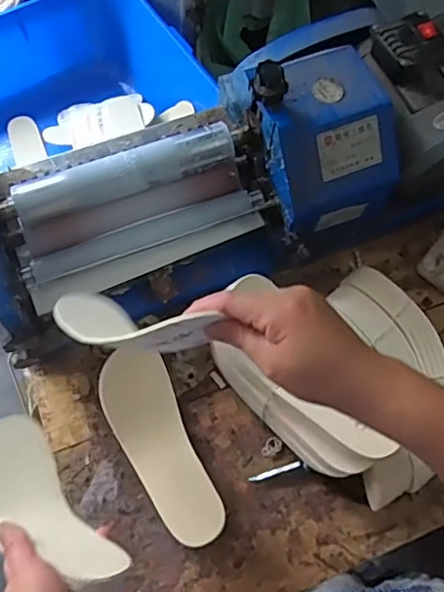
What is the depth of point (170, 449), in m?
0.620
